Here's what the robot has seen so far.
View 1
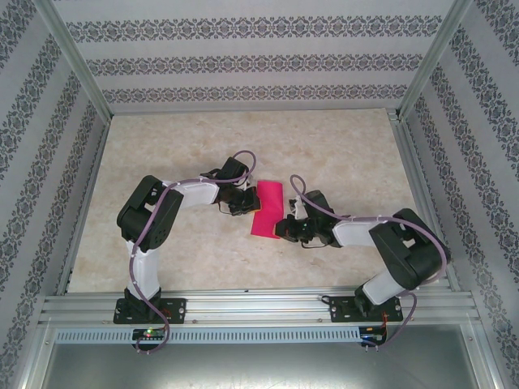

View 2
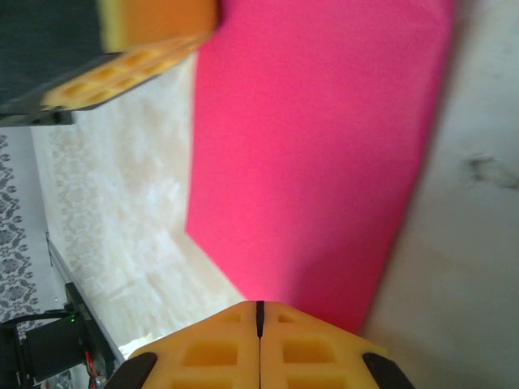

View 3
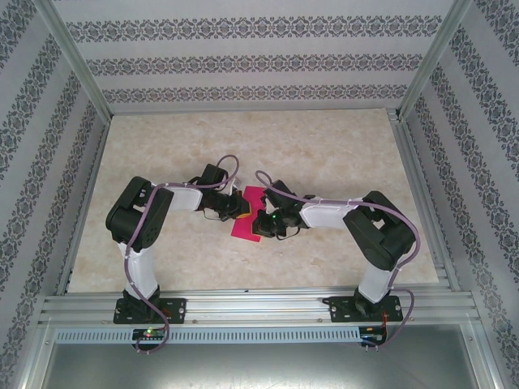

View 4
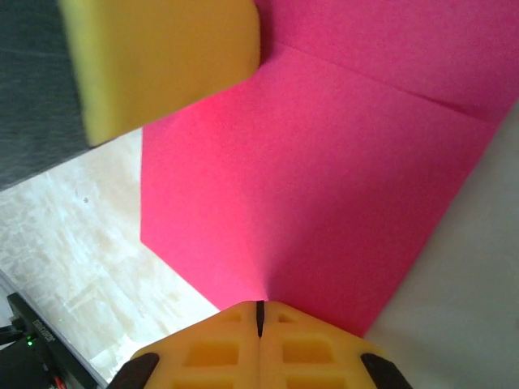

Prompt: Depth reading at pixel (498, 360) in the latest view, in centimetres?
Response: 6.4 centimeters

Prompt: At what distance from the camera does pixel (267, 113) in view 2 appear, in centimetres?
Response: 10.0 centimeters

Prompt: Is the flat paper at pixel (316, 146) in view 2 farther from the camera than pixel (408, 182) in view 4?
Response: yep

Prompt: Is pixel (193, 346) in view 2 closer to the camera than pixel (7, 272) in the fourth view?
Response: yep

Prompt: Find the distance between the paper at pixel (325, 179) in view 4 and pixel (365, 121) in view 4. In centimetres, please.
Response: 1.6 centimeters

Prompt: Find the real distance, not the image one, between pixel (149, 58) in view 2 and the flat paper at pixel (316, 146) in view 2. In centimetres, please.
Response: 6.2 centimeters

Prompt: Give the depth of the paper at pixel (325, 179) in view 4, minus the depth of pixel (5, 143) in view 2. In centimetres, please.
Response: -48.6 centimeters

